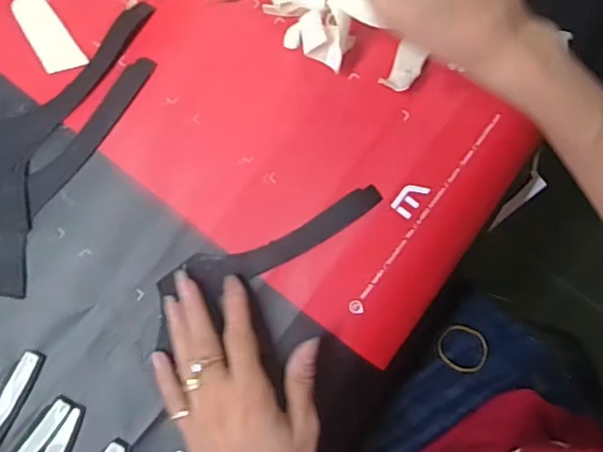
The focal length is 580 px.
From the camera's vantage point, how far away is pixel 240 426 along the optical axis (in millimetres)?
372

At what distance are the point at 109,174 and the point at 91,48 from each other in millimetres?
96

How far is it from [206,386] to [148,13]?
0.27 metres

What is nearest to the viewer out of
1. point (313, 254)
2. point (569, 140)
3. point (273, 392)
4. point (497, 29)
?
point (497, 29)

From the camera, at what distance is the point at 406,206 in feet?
1.37

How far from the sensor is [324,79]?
42.4 cm

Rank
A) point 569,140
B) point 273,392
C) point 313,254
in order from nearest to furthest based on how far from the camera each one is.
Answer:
point 569,140
point 273,392
point 313,254

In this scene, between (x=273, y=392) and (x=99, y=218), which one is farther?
(x=99, y=218)

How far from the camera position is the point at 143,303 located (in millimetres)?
425

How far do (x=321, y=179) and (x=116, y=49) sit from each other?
0.18 metres

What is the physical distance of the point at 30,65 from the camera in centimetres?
43.3

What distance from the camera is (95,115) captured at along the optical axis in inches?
16.91

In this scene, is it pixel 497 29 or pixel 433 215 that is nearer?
pixel 497 29

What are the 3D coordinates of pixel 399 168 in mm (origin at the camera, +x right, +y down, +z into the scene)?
(72, -42, 418)

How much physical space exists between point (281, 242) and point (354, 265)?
55 millimetres

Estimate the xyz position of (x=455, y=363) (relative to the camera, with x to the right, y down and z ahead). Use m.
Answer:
(0.140, 0.123, 0.527)

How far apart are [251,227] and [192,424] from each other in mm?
134

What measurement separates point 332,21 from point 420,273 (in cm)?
19.1

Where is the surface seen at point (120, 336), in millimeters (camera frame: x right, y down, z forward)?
(-124, 75, 425)

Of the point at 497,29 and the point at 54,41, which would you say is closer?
the point at 497,29

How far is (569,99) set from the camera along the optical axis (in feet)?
0.98

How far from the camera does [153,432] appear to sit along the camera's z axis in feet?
1.38

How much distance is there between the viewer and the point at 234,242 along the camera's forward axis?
424mm
